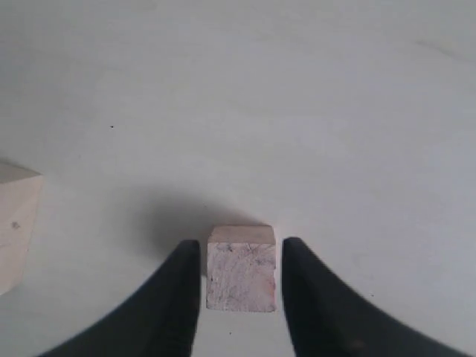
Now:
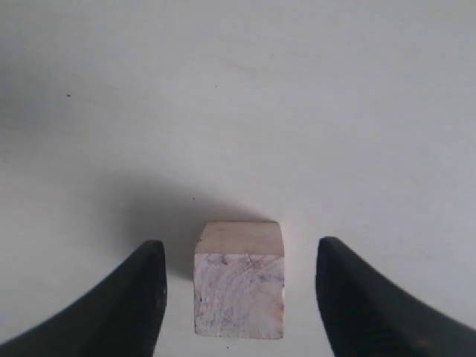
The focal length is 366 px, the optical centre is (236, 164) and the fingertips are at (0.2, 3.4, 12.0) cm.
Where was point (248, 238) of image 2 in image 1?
[247, 234]
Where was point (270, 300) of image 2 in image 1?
[264, 280]
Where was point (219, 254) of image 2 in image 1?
[226, 243]
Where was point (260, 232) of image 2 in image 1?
[257, 231]
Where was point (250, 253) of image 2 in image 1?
[249, 243]
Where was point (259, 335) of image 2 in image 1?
[256, 309]
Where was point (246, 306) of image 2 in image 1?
[246, 284]
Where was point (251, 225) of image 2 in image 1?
[250, 227]
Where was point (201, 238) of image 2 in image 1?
[211, 234]
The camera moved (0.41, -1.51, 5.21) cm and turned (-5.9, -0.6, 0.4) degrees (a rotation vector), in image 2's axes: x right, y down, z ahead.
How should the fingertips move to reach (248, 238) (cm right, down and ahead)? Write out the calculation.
Same point in image 1: (247, 234)
Lens distortion: small
With the camera's turn undone = (247, 234) rotated by (5.9, 0.6, -0.4) degrees = (251, 195)
Parallax in y = 195 - 238 = -43 px
Pixels from centre = 195 - 164 = 31 px
Depth = (focal length * move down - pixels from centre * move ahead) / parallax = (366 * (-1.51) - 31 * 5.21) / (-43) = (-552.66 - 161.51) / (-43) = -714.17 / (-43) = 16.6 cm
Right of the camera = (x - centre x) * depth / focal length = (248 - 236) * 16.6 / 366 = 0.5 cm
Down from the camera = (y - centre y) * depth / focal length = (238 - 164) * 16.6 / 366 = 3.4 cm
From the fingertips = (right, down, depth) - fingertips = (0.5, 3.4, 16.6) - (0.2, 3.4, 12.0) = (0.3, 0.0, 4.6) cm
If I closed now, would that point be between the fingertips? no
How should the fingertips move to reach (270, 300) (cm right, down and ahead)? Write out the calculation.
Same point in image 1: (264, 280)
Lens distortion: small
With the camera's turn undone = (264, 280) rotated by (5.9, 0.6, -0.4) degrees = (268, 240)
Parallax in y = 240 - 300 = -60 px
Pixels from centre = 240 - 164 = 76 px
Depth = (focal length * move down - pixels from centre * move ahead) / parallax = (366 * (-1.51) - 76 * 5.21) / (-60) = (-552.66 - 395.96) / (-60) = -948.62 / (-60) = 15.8 cm
Right of the camera = (x - centre x) * depth / focal length = (270 - 236) * 15.8 / 366 = 1.5 cm
Down from the camera = (y - centre y) * depth / focal length = (300 - 164) * 15.8 / 366 = 5.9 cm
From the fingertips = (right, down, depth) - fingertips = (1.5, 5.9, 15.8) - (0.2, 3.4, 12.0) = (1.3, 2.5, 3.8) cm
If I closed now, would that point be between the fingertips? no
